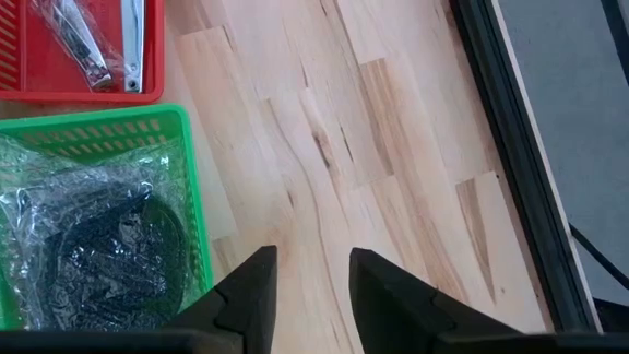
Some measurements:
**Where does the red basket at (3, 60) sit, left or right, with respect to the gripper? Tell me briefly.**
left

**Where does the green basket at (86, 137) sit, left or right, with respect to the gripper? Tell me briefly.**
left

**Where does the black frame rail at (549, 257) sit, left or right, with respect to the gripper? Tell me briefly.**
right

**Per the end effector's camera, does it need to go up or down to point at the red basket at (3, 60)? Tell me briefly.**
Up, in the image.

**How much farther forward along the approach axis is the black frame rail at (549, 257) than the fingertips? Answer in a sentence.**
That'd be 0.160 m.

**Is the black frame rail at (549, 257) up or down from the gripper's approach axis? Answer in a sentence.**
You'd move down.

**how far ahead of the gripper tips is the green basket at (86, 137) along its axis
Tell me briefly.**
Looks like 0.106 m.

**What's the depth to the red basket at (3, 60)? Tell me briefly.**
Approximately 0.222 m.

